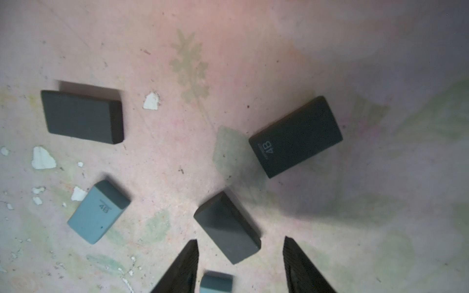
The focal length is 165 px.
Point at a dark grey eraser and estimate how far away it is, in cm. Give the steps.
Pixel: (227, 230)
Opposite edges: (213, 241), (243, 216)
Size in pixels = √((243 − 213)² + (241 − 216)²) = 39 px
Physical size ≈ 2.6 cm
Depth = focal length × physical size / size in pixels = 165 × 2.6 / 39 = 11.0 cm
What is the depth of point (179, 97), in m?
0.099
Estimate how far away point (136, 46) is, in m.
0.095
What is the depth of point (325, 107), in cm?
8.4
